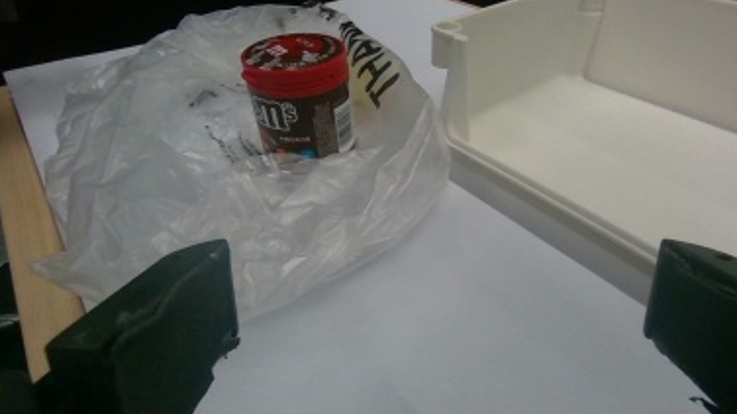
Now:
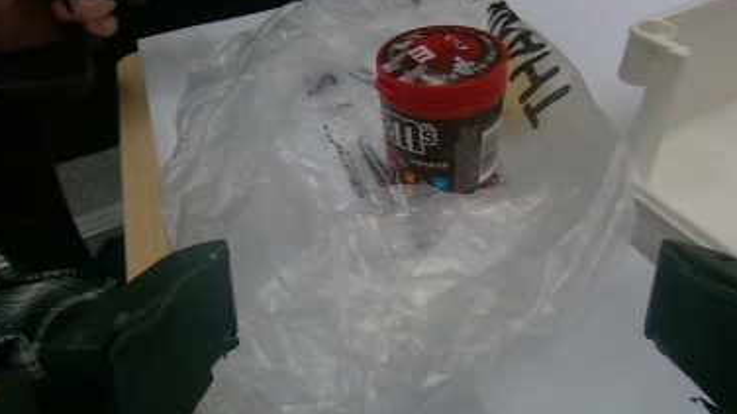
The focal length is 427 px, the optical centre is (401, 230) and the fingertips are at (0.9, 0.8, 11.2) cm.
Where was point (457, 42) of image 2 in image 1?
[305, 42]
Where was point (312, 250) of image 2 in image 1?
[197, 205]
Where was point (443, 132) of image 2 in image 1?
[301, 109]
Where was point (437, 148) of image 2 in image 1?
[298, 123]
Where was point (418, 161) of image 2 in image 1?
[285, 138]
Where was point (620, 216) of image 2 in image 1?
[428, 145]
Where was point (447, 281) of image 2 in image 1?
[308, 207]
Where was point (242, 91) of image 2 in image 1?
[123, 92]
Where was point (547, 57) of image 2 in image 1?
[383, 56]
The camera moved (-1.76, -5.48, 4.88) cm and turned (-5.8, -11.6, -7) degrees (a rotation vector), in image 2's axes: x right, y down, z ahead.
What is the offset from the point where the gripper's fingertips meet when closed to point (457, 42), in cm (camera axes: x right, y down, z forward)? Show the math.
Match in image 1: (305, 42)
Lens distortion: small
Corrected for the turn = (305, 42) rotated by (5.8, 11.6, 7) degrees = (417, -13)
Shift in y = -13 - 42 = -55 px
Pixels from centre = -13 - 230 = -243 px
Depth = (focal length × move down - pixels from centre × move ahead) / shift = (427 × (-5.48) - (-243) × 4.88) / (-55) = (-2339.96 - (-1185.84)) / (-55) = -1154.12 / (-55) = 21.0 cm
Right of the camera = (x - centre x) × depth / focal length = (457 - 401) × 21.0 / 427 = 2.8 cm
Down from the camera = (y - centre y) × depth / focal length = (42 - 230) × 21.0 / 427 = -9.2 cm
Offset = (right, down, depth) - fingertips = (2.8, -9.2, 21.0) - (0.9, 0.8, 11.2) = (1.9, -10.0, 9.8) cm
Is that point where the fingertips would close? no
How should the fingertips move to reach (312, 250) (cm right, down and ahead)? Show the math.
Match in image 1: (197, 205)
Lens distortion: small
Corrected for the turn = (197, 205) rotated by (5.8, 11.6, 7) degrees = (300, 146)
Shift in y = 146 - 250 = -104 px
Pixels from centre = 146 - 230 = -84 px
Depth = (focal length × move down - pixels from centre × move ahead) / shift = (427 × (-5.48) - (-84) × 4.88) / (-104) = (-2339.96 - (-409.92)) / (-104) = -1930.04 / (-104) = 18.6 cm
Right of the camera = (x - centre x) × depth / focal length = (312 - 401) × 18.6 / 427 = -3.9 cm
Down from the camera = (y - centre y) × depth / focal length = (250 - 230) × 18.6 / 427 = 0.9 cm
Offset = (right, down, depth) - fingertips = (-3.9, 0.9, 18.6) - (0.9, 0.8, 11.2) = (-4.8, 0.1, 7.4) cm
Is that point where the fingertips would close? no
